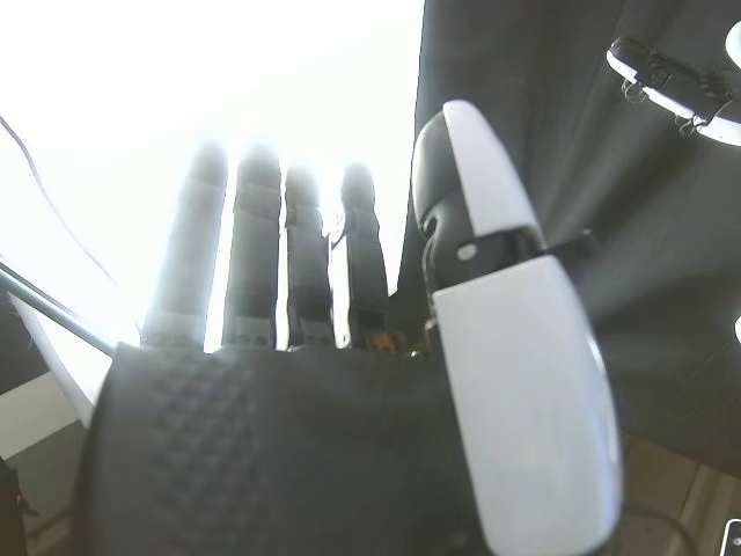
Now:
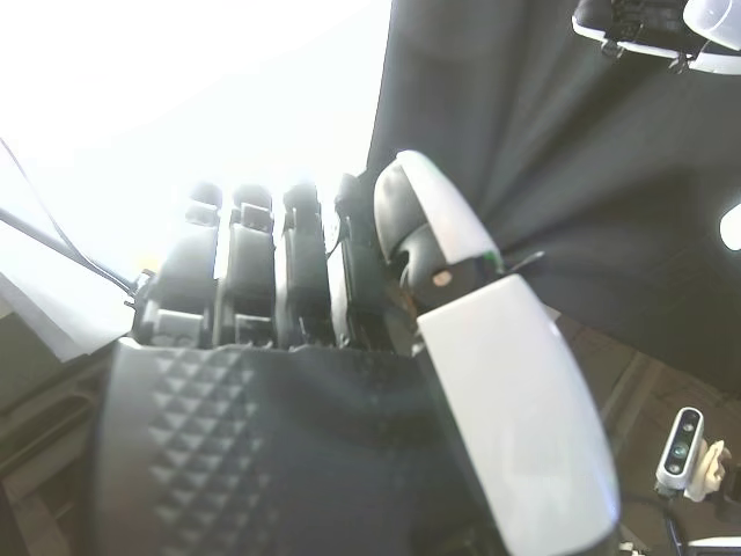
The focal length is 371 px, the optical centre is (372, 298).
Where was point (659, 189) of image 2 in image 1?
[679, 296]
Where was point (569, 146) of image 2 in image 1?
[585, 263]
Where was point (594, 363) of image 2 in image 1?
[655, 478]
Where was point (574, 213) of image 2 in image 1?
[601, 322]
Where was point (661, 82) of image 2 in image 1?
[660, 206]
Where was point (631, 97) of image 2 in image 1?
[635, 219]
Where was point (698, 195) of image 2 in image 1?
[718, 300]
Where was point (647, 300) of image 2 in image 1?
[692, 405]
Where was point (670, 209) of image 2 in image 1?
[694, 314]
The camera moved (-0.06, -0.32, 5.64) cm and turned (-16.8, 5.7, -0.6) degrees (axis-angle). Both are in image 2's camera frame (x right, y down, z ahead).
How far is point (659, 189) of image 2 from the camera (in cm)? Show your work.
Same point in image 1: (679, 296)
Lens distortion: too large to triangulate
Estimated depth ≈ 58.1 cm
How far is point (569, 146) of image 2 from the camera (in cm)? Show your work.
Same point in image 1: (585, 263)
Lens distortion: small
Corrected for the turn = (585, 263) rotated by (16.8, -5.7, 0.6) degrees = (552, 154)
Parallax in x = 552 − 569 = -17 px
Pixels from centre = 552 − 372 = 180 px
Depth = (focal length × move right − pixels from centre × move ahead) / parallax = (371 × (-0.06) − 180 × 5.64) / (-17) = (-22.26 − 1015.2) / (-17) = -1037.46 / (-17) = 61.0 cm
